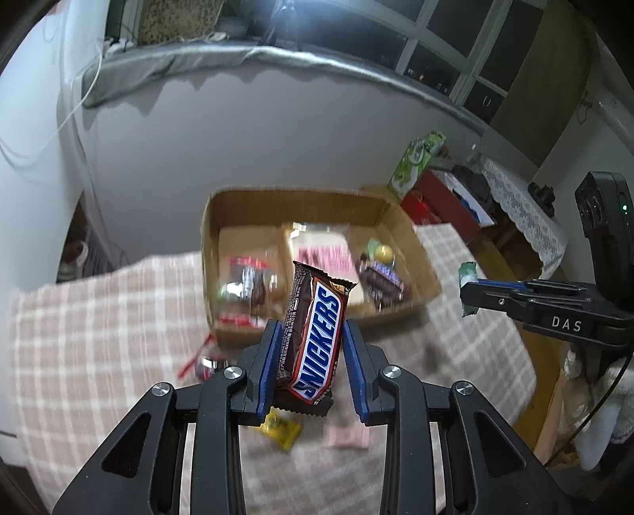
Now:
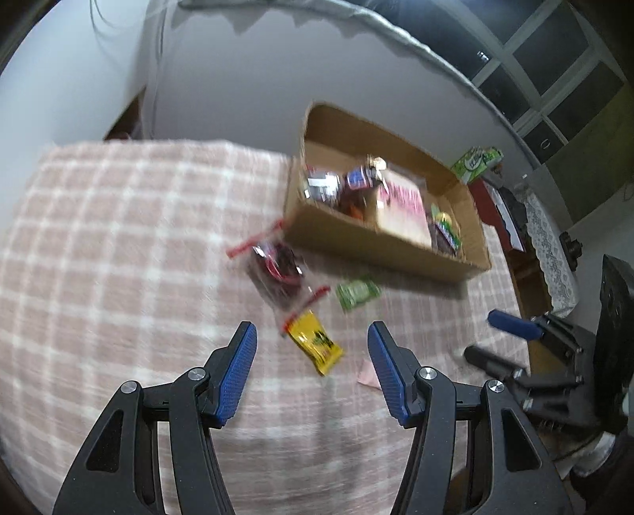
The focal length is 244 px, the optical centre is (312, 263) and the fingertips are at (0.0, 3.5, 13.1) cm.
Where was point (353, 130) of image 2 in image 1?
[259, 203]
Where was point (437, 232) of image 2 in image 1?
[374, 276]
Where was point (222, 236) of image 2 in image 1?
[171, 357]
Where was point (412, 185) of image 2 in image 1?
[336, 236]
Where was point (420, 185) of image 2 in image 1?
[345, 232]
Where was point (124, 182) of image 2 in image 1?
[81, 325]
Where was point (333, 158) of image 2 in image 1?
[252, 238]
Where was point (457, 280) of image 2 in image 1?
[410, 313]
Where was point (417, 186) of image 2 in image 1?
[342, 234]
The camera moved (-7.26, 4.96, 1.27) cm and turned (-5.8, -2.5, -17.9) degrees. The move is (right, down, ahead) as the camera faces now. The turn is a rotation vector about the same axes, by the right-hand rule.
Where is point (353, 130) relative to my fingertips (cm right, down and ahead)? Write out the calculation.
Same point in image 1: (259, 203)
Lens distortion: too large to triangulate
Depth by eye ≈ 27.4 cm
Right of the camera ≈ 5.2 cm
Down from the camera ≈ -16.9 cm
Offset = (right, down, depth) - fingertips = (5.2, -16.9, 27.4) - (0.0, 3.5, 13.1) = (5.2, -20.4, 14.3) cm
Is that point where the fingertips would close? no
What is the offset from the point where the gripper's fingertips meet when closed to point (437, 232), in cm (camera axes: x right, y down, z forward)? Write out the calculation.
Same point in image 1: (374, 276)
Lens distortion: too large to triangulate
Depth by eye ≈ 28.2 cm
Right of the camera ≈ 16.0 cm
Down from the camera ≈ -3.9 cm
Offset = (right, down, depth) - fingertips = (16.0, -3.9, 28.2) - (0.0, 3.5, 13.1) = (16.0, -7.4, 15.1) cm
Is that point where the fingertips would close? no
